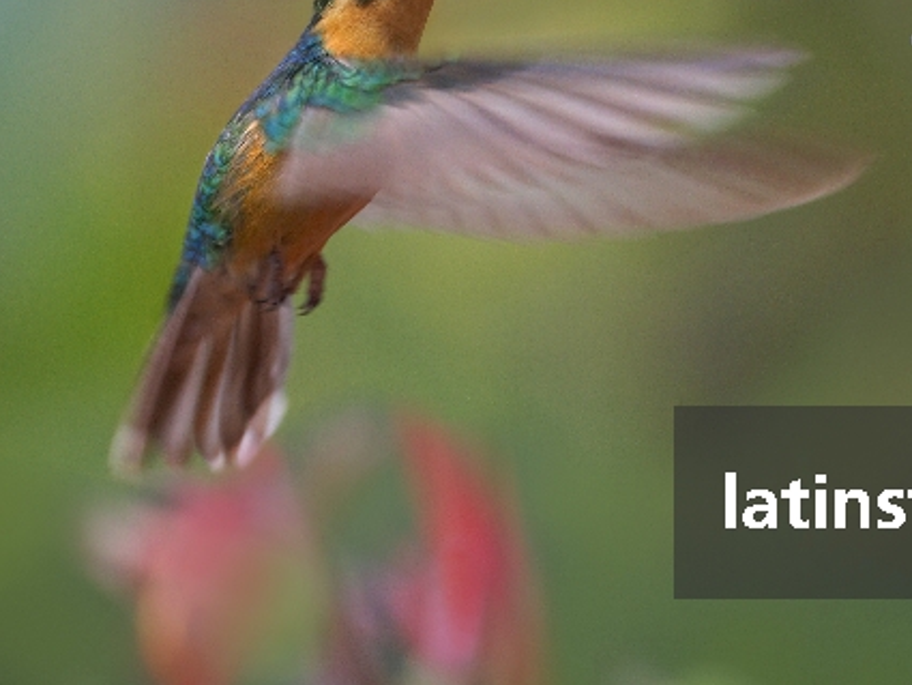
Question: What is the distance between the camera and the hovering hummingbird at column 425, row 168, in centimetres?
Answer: 28 cm

